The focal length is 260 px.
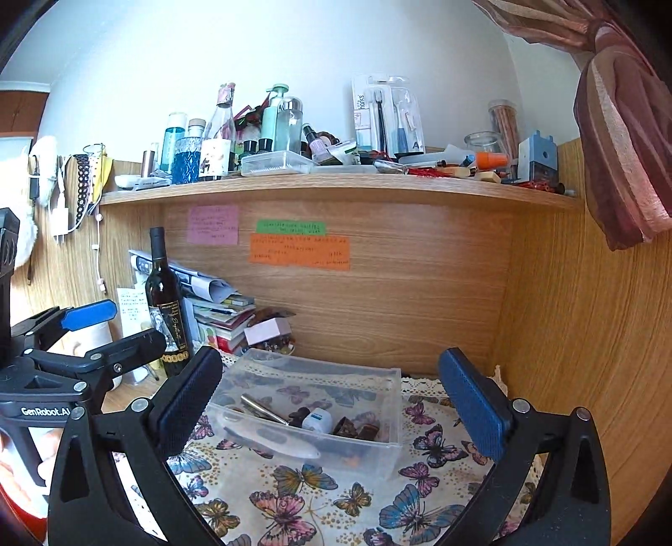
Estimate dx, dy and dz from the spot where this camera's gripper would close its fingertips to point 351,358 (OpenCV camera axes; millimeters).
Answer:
(44, 130, 397)

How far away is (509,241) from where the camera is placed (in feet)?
1.323

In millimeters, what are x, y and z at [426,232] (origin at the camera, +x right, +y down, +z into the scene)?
(174, -84, 441)

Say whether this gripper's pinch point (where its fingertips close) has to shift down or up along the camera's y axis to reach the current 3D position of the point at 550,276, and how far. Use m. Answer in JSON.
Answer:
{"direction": "up", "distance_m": 0.039}

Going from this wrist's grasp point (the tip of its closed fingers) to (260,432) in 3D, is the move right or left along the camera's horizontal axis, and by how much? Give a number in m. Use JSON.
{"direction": "left", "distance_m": 0.086}

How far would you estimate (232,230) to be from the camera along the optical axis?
20.47 inches

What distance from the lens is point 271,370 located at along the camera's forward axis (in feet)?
1.468

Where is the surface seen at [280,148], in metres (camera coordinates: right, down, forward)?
(-0.076, -0.200, 0.358)

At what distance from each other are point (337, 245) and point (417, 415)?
1.093ft

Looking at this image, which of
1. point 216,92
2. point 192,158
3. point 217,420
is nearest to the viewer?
point 217,420

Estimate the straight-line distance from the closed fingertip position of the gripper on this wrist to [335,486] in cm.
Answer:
23.6

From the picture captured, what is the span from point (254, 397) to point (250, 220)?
0.340 meters

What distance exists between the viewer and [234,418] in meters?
0.270

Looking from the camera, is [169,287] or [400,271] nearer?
[169,287]

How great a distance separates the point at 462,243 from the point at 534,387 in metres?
0.281

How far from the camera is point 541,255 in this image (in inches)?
11.59

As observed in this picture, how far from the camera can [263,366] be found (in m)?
0.445

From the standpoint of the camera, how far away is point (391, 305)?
0.487 meters

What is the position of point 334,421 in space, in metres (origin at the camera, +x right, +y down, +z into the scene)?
(0.007, 0.219, 0.357)

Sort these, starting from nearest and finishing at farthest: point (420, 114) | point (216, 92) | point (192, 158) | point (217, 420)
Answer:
1. point (217, 420)
2. point (192, 158)
3. point (420, 114)
4. point (216, 92)

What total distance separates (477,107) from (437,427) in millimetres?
585

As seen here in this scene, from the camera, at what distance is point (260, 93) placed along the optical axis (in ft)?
1.474

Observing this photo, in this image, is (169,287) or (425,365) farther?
(425,365)

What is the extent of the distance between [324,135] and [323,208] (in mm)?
139

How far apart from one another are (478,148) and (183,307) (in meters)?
0.551

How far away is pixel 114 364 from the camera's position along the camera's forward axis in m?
0.091

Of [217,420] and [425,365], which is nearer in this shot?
[217,420]
